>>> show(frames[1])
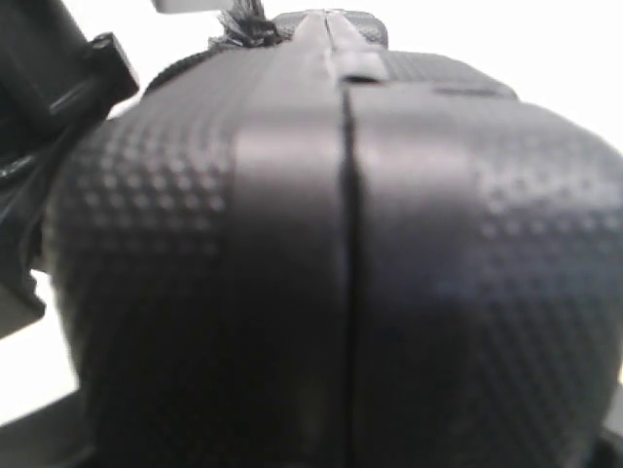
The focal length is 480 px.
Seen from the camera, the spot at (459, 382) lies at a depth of 2 inches.
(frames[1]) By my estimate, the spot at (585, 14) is 16 inches from the camera.
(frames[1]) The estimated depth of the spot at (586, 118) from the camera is 17 inches.
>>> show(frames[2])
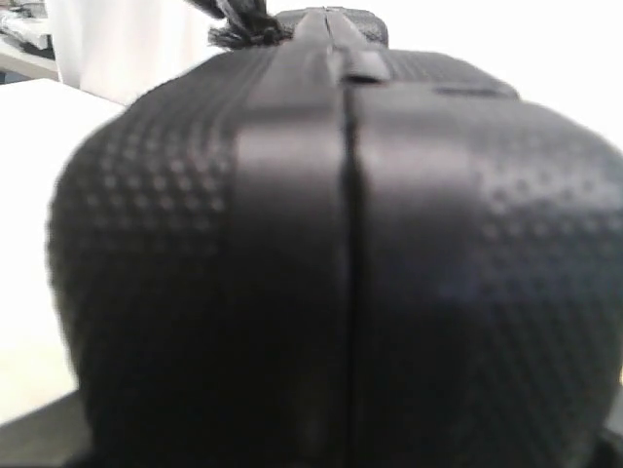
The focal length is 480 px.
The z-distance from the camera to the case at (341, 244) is 2 inches.
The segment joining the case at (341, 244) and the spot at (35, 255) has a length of 15 inches.
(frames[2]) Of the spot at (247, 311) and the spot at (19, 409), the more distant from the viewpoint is the spot at (19, 409).
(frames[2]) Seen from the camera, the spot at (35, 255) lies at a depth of 15 inches.
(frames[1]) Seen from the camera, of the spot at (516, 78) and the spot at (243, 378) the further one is the spot at (516, 78).
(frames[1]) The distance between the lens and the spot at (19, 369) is 12 inches.
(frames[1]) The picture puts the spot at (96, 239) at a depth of 2 inches.
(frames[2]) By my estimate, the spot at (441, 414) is 2 inches from the camera.
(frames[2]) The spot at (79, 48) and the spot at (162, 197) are 28 inches apart.
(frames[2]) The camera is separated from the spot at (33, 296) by 13 inches.
